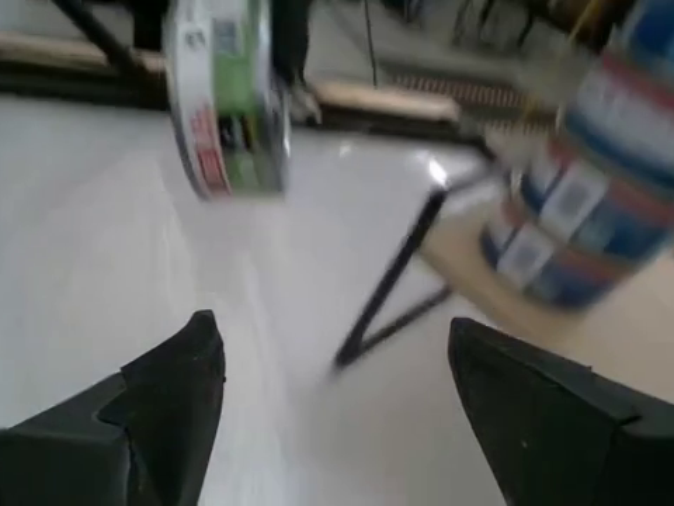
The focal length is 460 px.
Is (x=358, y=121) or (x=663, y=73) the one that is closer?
(x=663, y=73)

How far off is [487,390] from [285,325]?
31.8 cm

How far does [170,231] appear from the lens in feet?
1.433

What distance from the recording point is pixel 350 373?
1.253ft

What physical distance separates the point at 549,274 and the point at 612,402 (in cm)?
20.8

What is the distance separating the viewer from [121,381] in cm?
6.8

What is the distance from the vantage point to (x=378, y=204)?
584 millimetres

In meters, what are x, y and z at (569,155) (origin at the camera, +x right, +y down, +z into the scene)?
(0.113, -0.048, 0.233)

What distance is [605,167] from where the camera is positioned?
222mm

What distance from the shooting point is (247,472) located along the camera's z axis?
0.297 meters

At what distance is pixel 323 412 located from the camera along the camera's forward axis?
0.348 metres

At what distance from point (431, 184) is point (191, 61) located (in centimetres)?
53.1

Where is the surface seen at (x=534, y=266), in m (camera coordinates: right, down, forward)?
(0.108, 0.007, 0.263)

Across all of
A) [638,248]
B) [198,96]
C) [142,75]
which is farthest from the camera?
[142,75]

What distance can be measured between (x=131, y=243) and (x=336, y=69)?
261.7cm

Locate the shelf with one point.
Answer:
(392, 287)

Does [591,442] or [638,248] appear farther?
[638,248]

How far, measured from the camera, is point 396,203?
0.600m
